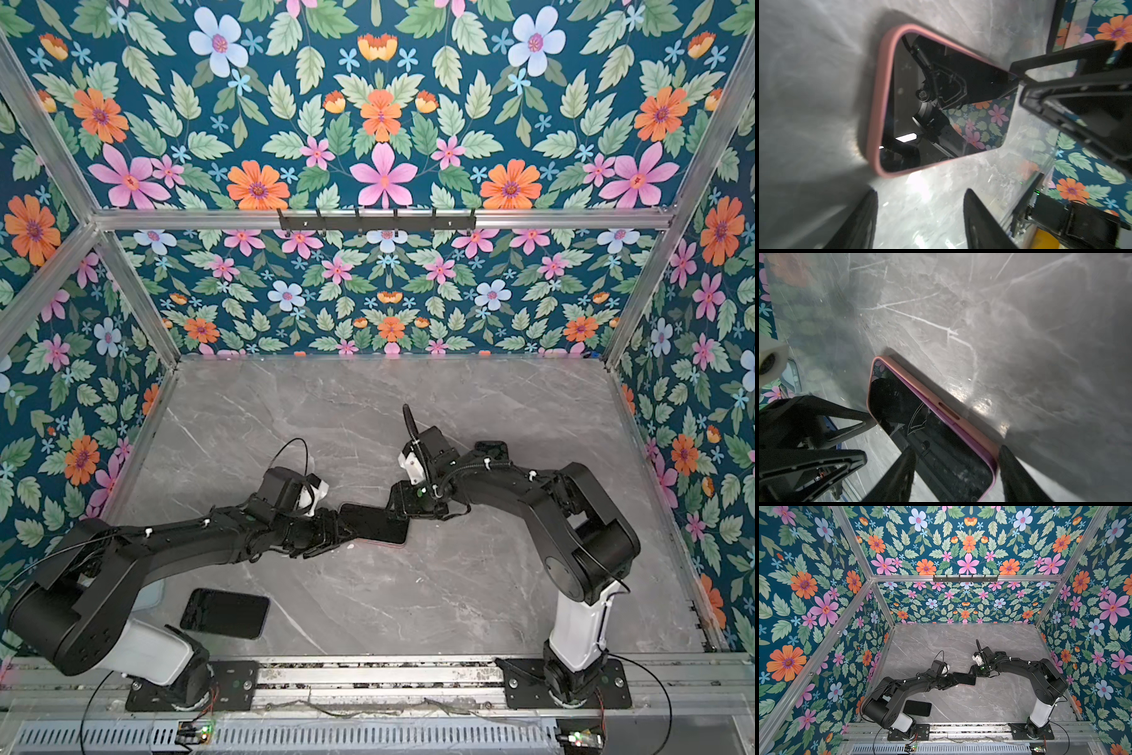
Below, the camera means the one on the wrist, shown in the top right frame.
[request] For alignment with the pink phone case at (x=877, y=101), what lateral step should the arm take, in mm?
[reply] left: 21 mm
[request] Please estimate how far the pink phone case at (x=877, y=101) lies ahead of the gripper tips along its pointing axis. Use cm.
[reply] 1.1 cm
